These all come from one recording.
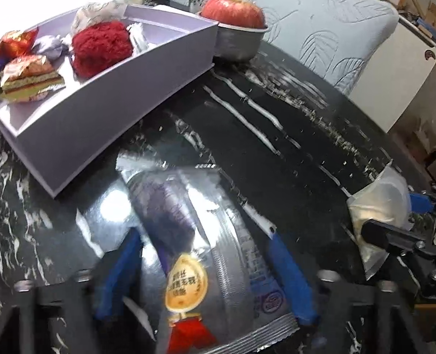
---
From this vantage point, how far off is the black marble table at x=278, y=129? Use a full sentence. The distance between the lens and the black marble table at x=278, y=129 is 200 mm.
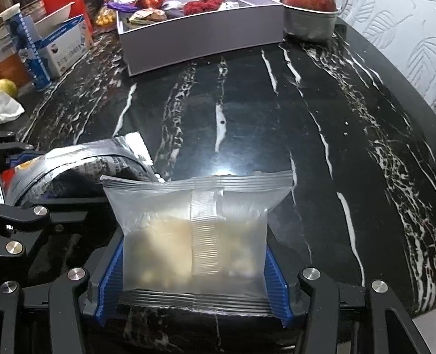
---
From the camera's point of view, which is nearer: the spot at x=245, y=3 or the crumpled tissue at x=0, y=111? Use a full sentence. Between the spot at x=245, y=3 and the crumpled tissue at x=0, y=111, the lens is nearest to the crumpled tissue at x=0, y=111.
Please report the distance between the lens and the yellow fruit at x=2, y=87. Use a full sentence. The scene depth at the yellow fruit at x=2, y=87 is 234 mm.
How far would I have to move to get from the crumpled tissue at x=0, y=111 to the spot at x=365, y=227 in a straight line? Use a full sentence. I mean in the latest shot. The distance of the crumpled tissue at x=0, y=111 from the spot at x=365, y=227 is about 431 mm.
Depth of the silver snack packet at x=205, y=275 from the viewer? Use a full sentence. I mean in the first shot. Relative to the camera, the silver snack packet at x=205, y=275 sits at a depth of 86 mm.
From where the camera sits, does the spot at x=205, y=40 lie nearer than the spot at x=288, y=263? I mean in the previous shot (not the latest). No.
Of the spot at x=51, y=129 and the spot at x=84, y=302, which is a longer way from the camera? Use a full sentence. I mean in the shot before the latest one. Between the spot at x=51, y=129 and the spot at x=84, y=302, the one lying at greater depth is the spot at x=51, y=129.
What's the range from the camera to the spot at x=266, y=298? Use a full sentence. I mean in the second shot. The spot at x=266, y=298 appears at a camera distance of 92 mm.
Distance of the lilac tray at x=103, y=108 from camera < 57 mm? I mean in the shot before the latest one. No.
